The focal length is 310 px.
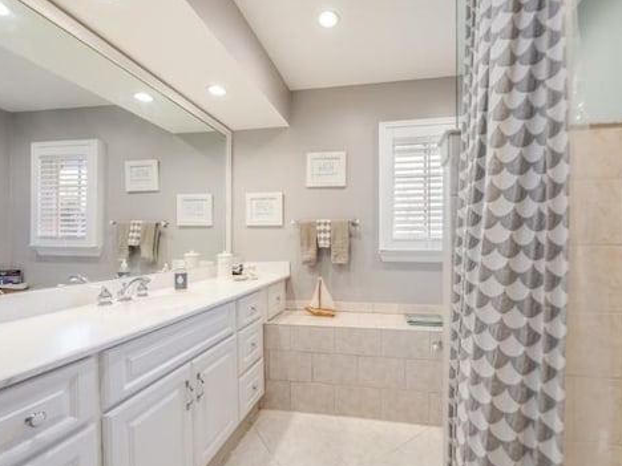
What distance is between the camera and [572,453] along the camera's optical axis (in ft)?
2.34

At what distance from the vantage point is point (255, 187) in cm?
278

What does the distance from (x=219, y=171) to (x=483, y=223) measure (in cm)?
231

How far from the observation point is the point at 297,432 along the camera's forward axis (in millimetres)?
1999

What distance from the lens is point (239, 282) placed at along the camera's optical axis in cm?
231

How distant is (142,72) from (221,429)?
77.7 inches

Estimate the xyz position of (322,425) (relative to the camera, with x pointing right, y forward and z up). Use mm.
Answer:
(86, 2063, -1280)

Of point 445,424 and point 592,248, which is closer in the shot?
point 592,248

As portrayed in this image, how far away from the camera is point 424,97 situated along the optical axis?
2453mm

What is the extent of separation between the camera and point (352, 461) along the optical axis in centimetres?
172

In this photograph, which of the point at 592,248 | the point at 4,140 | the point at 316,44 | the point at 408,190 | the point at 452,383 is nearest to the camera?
the point at 592,248

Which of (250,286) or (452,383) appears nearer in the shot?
(452,383)

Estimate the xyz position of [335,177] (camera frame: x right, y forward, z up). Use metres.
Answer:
(0.22, 2.61, 0.46)

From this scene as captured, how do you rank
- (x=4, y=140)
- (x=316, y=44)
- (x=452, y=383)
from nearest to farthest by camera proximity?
(x=452, y=383) < (x=4, y=140) < (x=316, y=44)

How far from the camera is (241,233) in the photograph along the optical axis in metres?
2.81

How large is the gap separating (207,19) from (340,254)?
1698 millimetres

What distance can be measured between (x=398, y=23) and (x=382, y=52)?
0.96ft

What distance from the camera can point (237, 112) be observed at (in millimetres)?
2452

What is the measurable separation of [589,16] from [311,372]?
2.30 m

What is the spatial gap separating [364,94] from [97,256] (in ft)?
7.15

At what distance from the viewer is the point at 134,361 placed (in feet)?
3.73

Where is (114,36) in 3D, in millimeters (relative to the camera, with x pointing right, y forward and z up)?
(-912, 1556, 925)

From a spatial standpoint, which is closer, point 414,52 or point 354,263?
point 414,52
